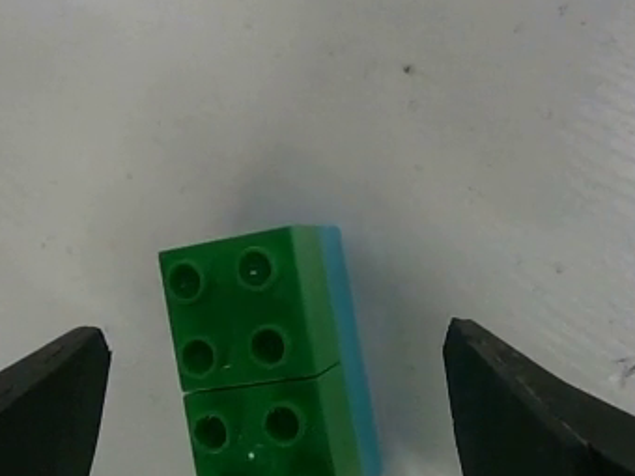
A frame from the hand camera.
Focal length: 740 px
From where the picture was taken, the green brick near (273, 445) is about 0.151m away.
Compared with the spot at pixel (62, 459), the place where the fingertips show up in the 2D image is higher.
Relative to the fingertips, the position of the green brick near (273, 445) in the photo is lower.
